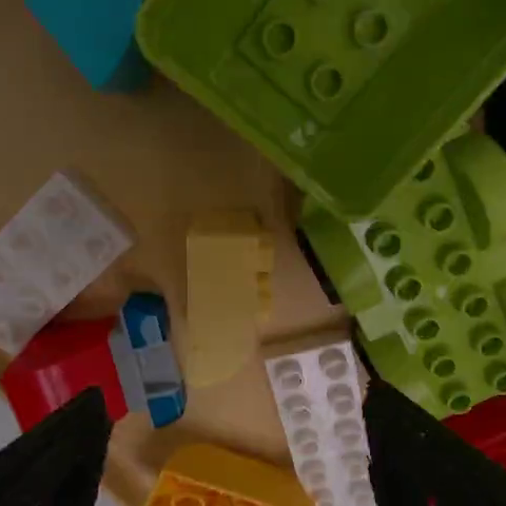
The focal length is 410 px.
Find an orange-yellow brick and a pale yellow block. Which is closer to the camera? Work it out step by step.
Orange-yellow brick: pixel (206, 487), depth ≈ 15.4 cm
Pale yellow block: pixel (220, 302), depth ≈ 11.8 cm
Depths: 11.8 < 15.4
Closer to the camera: pale yellow block
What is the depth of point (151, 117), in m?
0.13
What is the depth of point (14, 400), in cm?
12.8
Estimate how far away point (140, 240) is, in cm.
14.2
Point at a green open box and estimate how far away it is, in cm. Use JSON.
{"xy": [323, 96], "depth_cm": 10.8}
